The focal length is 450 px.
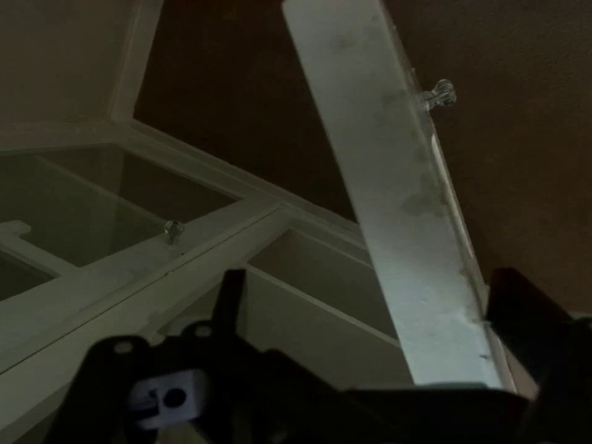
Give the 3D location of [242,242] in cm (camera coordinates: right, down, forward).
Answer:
(-9.8, 3.6, 81.3)

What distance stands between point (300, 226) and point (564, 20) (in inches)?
27.00

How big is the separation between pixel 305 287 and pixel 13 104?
0.737m

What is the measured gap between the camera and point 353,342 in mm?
726

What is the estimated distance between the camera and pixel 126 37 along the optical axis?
1.158 m

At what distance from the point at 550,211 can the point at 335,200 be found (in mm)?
476

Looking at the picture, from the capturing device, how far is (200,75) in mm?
1184

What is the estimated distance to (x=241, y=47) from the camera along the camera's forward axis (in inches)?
44.74

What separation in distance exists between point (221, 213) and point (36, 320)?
465 mm

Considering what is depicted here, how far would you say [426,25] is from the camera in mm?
1004

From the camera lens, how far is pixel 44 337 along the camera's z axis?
1.350 ft

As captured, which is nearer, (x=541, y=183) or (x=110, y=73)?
(x=541, y=183)

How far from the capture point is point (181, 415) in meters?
0.115

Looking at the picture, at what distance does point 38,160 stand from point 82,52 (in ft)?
1.094

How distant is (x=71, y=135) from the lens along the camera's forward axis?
1021 millimetres

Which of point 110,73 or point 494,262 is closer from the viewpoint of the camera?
point 494,262

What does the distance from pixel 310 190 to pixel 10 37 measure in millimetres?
708

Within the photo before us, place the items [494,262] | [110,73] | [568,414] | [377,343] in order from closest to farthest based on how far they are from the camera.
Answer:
1. [568,414]
2. [377,343]
3. [494,262]
4. [110,73]

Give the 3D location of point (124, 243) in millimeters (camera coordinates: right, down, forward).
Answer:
(-265, 33, 694)

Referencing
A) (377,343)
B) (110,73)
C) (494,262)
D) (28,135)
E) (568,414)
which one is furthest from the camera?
(110,73)

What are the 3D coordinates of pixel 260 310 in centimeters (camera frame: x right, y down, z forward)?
(-6.1, 15.1, 76.8)

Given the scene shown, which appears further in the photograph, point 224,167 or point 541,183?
point 224,167

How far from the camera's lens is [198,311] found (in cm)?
61.5
